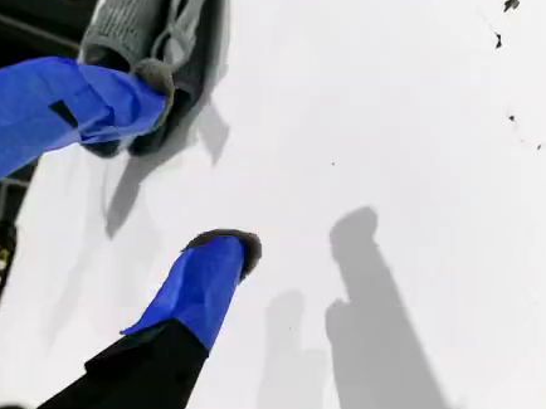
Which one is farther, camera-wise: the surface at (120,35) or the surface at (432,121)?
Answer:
the surface at (120,35)
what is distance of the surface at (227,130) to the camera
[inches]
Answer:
9.1 inches
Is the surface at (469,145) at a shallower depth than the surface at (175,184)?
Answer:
yep
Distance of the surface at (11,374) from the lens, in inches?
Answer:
18.8 inches
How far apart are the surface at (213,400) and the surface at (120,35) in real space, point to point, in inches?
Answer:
6.3 inches
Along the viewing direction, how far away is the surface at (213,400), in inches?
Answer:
7.5 inches
